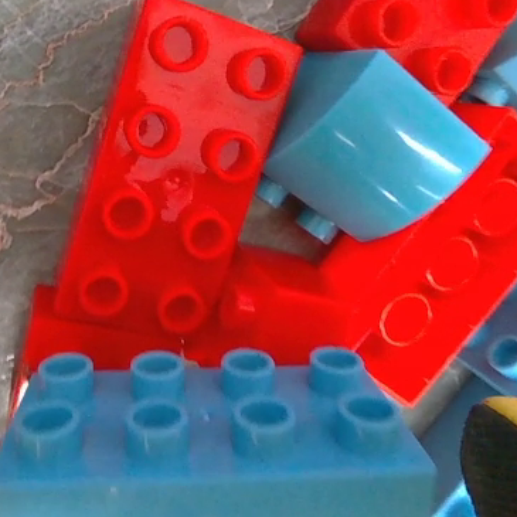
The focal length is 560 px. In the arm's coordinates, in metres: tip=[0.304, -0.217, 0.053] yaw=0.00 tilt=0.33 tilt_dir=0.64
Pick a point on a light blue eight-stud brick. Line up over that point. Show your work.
Light blue eight-stud brick: at (210, 441)
Spot straight below the gripper: (195, 421)
Error right in the image: about -0.001 m
Error up in the image: about 0.004 m
Image right, in the arm's axes = (cos(yaw), sin(yaw)) = (cos(0.00), sin(0.00)) = (1.000, 0.000)
Image up, in the arm's axes = (-sin(yaw), cos(yaw)) = (0.000, 1.000)
Move = error right * image right + error up * image up = -0.001 * (1.000, 0.000) + 0.004 * (0.000, 1.000) = (-0.001, 0.004) m
Goal = tip + move = (0.304, -0.217) + (-0.001, 0.004) = (0.303, -0.213) m
Length of the move = sqrt((-0.001)^2 + 0.004^2) = 0.004 m
Lined up to begin with (within 0.02 m)? 0.004 < 0.02, so yes
